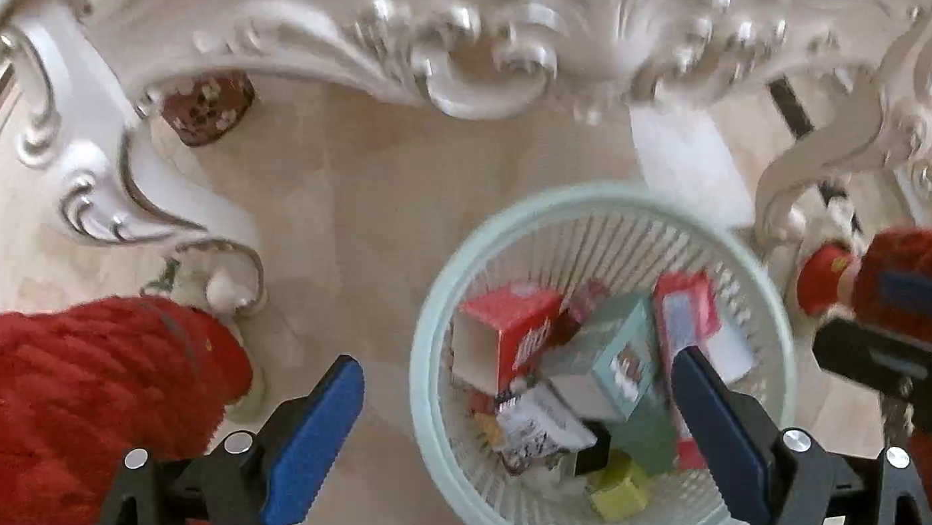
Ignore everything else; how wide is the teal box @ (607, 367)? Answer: roughly 79 mm
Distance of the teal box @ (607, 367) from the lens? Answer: roughly 238 mm
